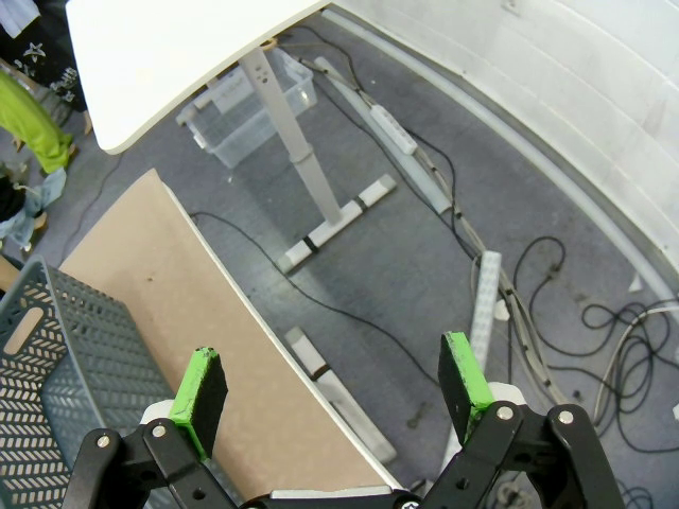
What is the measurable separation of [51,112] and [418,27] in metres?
2.386

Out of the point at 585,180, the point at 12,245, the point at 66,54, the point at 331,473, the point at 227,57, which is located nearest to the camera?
the point at 331,473

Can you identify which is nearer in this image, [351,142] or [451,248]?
[451,248]

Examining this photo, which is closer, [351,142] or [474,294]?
[474,294]

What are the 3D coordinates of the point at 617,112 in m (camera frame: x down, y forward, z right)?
(-0.422, 0.819, 0.777)

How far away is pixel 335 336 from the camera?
1.259m

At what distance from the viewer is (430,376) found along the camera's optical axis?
1.154m

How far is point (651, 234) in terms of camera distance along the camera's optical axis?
974 millimetres

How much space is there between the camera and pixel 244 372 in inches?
13.21

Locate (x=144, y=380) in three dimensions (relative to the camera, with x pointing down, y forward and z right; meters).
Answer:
(0.106, 0.312, -0.177)

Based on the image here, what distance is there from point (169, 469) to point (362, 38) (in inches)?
77.28

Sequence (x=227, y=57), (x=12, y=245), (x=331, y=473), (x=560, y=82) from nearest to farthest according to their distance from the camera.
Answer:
1. (x=331, y=473)
2. (x=227, y=57)
3. (x=560, y=82)
4. (x=12, y=245)

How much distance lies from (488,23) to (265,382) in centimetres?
124.4

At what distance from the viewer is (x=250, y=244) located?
1.436 meters

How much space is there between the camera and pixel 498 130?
1.349 m

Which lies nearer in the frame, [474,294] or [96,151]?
[474,294]

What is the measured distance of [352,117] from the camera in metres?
1.512

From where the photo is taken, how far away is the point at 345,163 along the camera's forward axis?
57.07 inches

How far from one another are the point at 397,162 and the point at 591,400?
107.4 cm

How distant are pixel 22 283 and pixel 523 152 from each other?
149.0 centimetres

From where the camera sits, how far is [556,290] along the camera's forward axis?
1.127m

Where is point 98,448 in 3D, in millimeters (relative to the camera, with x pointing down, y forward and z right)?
(48, 80, -64)

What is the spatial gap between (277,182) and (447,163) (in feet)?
2.156
